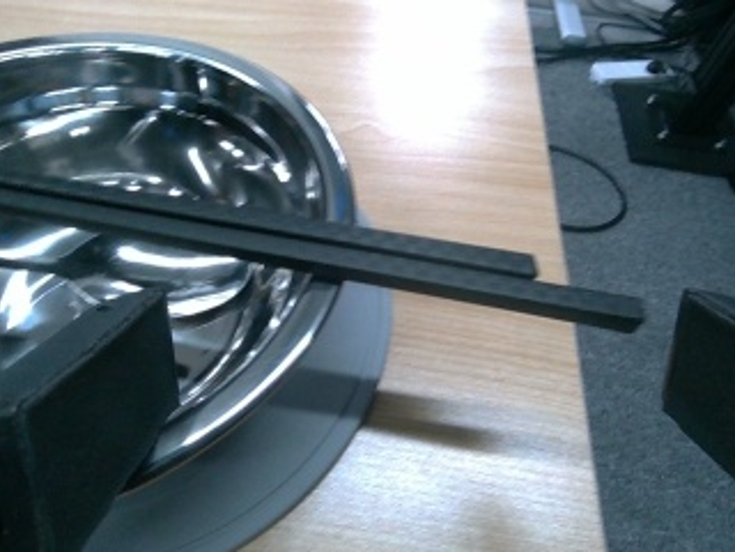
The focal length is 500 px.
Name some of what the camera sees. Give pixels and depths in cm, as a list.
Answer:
- shiny steel bowl (118, 148): 15.9 cm
- grey round mat (347, 346): 14.9 cm

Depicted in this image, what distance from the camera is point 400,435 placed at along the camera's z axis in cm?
13.9

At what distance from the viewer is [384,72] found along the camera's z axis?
0.772ft

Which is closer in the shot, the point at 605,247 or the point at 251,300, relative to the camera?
the point at 251,300

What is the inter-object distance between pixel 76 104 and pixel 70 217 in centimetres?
7.6

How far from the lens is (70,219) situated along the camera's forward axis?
98 millimetres

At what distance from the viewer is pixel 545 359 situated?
6.11 inches

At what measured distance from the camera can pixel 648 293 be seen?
3.163ft

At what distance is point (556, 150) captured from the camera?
118.1 cm

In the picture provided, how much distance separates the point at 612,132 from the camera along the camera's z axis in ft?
4.053

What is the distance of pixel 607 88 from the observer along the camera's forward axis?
1.337 metres

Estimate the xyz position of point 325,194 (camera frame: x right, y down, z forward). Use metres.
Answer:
(-0.010, -0.020, 0.121)

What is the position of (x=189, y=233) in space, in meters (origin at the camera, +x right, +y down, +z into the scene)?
(-0.035, -0.008, 0.098)

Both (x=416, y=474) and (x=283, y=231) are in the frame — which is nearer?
(x=283, y=231)

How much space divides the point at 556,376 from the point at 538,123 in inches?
4.88

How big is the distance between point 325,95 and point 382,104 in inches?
1.02

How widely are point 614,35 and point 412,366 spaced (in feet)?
5.524

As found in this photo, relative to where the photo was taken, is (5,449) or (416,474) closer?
(5,449)
